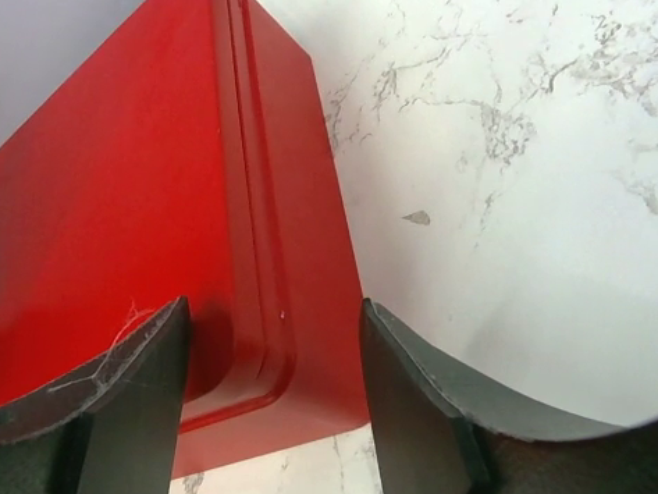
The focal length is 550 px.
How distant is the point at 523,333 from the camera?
7.00 inches

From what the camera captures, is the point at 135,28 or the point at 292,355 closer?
the point at 292,355

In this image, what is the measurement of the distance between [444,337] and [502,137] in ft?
0.254

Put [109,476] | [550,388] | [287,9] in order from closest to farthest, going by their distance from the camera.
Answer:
[109,476], [550,388], [287,9]

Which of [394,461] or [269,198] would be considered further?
[269,198]

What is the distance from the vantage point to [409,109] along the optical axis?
0.236m

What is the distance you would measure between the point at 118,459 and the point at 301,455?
0.436ft

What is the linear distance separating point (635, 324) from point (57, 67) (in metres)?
0.438

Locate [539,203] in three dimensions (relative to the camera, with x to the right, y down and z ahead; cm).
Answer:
(7.0, -1.5, 19.0)

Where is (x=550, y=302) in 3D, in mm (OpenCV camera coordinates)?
(69, 17, 177)

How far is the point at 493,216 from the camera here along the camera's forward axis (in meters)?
0.198

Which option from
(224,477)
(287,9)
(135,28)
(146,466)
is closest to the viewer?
(146,466)

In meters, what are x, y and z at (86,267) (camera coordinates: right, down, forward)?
(-0.090, 0.008, 0.196)

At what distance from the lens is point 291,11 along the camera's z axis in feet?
1.017

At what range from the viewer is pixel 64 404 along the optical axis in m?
0.079

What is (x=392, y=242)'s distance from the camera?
0.216 metres

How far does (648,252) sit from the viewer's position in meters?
0.167

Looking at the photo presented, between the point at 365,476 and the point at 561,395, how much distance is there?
70 millimetres

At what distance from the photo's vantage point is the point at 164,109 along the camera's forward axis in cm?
20.1

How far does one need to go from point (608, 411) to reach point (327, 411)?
79 mm

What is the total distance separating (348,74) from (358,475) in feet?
0.588

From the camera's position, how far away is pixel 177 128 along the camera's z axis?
19.1cm

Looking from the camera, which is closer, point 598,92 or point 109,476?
point 109,476
